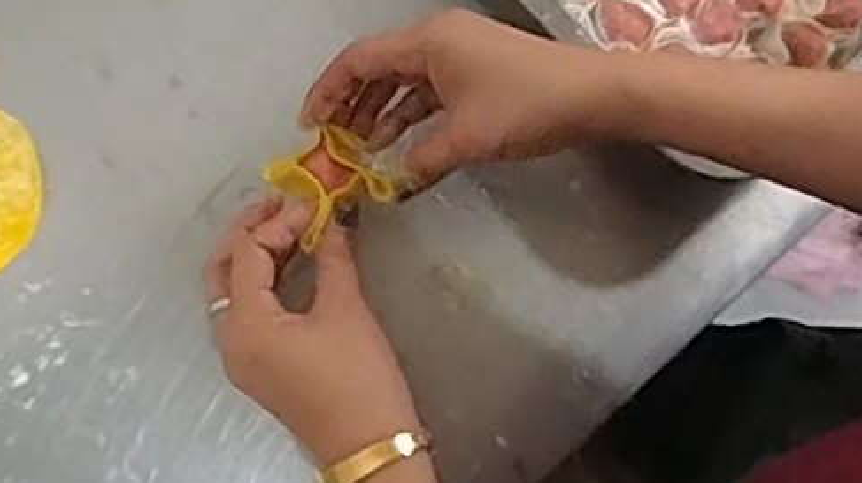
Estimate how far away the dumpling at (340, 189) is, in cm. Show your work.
Opposite edges: (298, 245), (399, 184)
Physical size ~ 5.4 cm
Apparent size = sqrt((399 - 298)**2 + (245 - 184)**2) = 118 px
Focal length ~ 1050 px
Distance = focal length * physical size / apparent size = 1050 * 5.4 / 118 = 48.1 cm
